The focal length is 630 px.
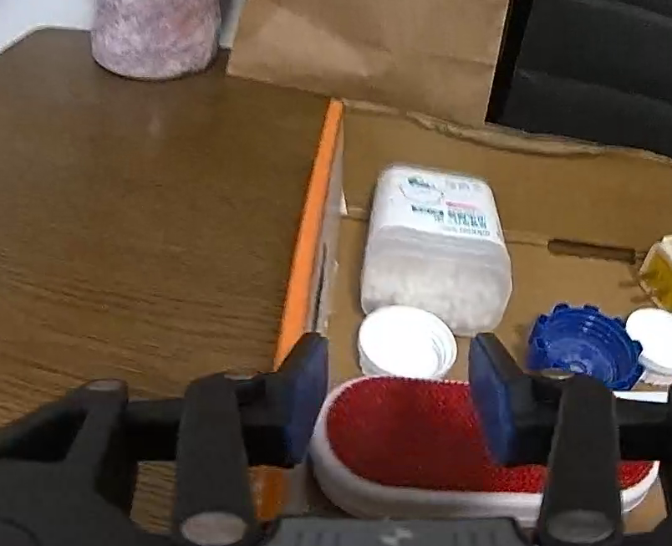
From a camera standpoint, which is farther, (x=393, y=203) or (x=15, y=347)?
(x=393, y=203)

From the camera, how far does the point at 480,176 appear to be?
0.326m

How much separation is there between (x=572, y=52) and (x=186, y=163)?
26.9 centimetres

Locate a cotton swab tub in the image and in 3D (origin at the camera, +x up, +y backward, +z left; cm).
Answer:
(432, 238), at (1.5, -27.5, -4.3)

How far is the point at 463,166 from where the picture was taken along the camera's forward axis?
323 millimetres

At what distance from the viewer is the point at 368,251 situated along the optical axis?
0.273 meters

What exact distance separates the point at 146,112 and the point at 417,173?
21.4 cm

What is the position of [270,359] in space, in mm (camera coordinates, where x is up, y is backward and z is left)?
(-38, -267, 28)

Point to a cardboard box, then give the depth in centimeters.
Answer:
(308, 238), 21.8 centimeters

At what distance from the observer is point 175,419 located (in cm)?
9.8

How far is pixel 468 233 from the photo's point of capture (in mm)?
278

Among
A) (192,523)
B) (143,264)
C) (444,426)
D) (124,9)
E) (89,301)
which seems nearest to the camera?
(192,523)

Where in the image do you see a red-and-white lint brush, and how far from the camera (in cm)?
(394, 442), 20.8 cm

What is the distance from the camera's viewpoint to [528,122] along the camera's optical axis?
42.5 cm

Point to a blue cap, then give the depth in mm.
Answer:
(583, 347), 262 mm

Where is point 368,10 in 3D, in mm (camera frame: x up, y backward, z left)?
(191, -427, -21)

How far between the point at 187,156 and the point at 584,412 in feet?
1.093

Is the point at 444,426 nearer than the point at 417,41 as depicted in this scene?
Yes

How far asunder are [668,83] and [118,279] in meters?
0.381

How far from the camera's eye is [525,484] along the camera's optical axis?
0.198 m

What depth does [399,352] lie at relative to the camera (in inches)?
10.01
